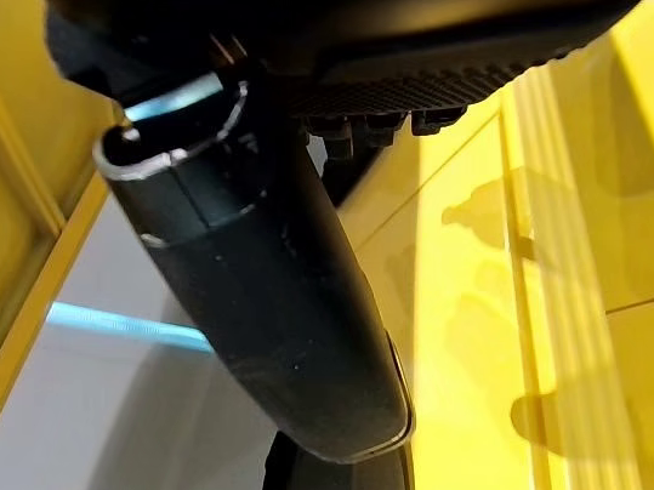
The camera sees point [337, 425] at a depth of 80 mm.
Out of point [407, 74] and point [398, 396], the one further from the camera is point [398, 396].
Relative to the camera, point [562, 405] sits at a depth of 128 mm.
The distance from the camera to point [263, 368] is 68 mm.
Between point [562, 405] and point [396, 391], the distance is 83 mm.
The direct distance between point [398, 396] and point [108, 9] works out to 88 mm.
